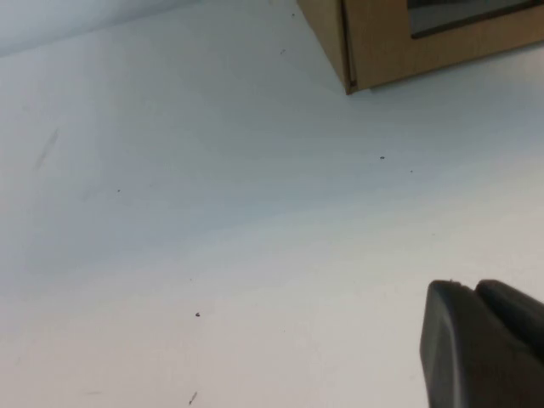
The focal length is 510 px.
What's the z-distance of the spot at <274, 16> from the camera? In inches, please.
approximately 22.3 inches

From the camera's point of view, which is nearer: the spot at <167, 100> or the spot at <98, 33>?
the spot at <167, 100>

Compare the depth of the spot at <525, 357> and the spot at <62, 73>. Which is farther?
the spot at <62, 73>

